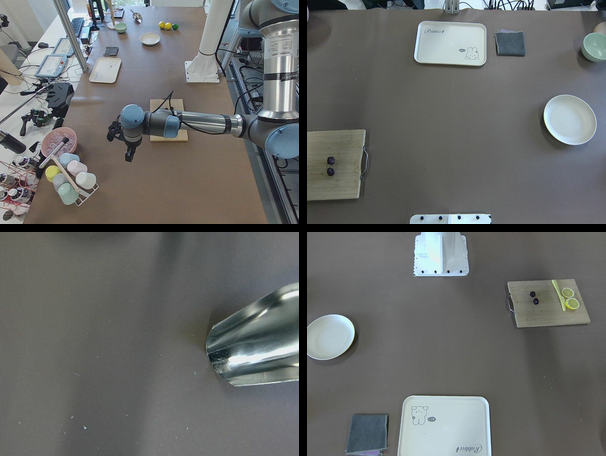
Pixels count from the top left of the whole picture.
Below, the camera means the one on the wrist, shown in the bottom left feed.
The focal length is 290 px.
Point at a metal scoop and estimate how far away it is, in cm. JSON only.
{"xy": [274, 336], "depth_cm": 32.2}
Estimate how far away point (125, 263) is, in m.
0.36
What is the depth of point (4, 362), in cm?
35.8
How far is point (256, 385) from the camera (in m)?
0.33
